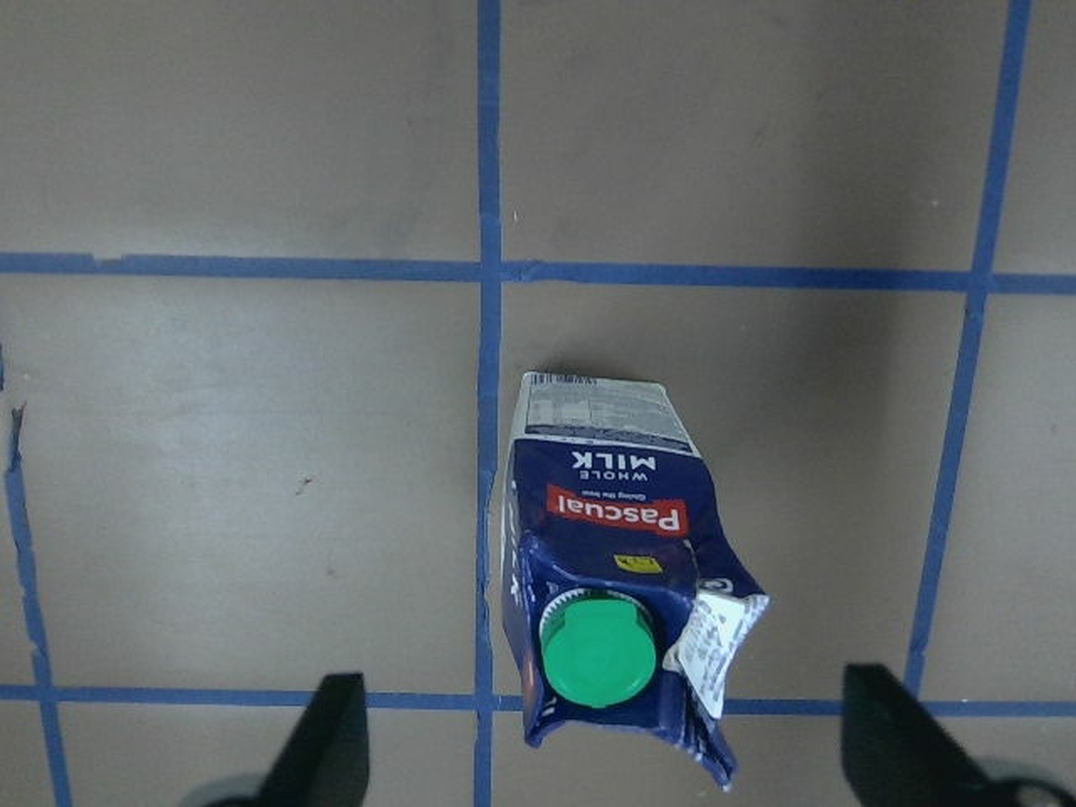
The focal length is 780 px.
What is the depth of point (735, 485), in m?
0.41
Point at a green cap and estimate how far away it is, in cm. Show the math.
Position in the image: (599, 654)
Edges: (544, 657), (654, 644)
Apparent size = sqrt((654 - 544)^2 + (657 - 644)^2) = 111 px
Physical size: about 3.0 cm
Depth = focal length * physical size / apparent size = 780 * 3.0 / 111 = 21.1 cm
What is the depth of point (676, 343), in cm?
38.6
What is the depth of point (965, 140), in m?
0.36
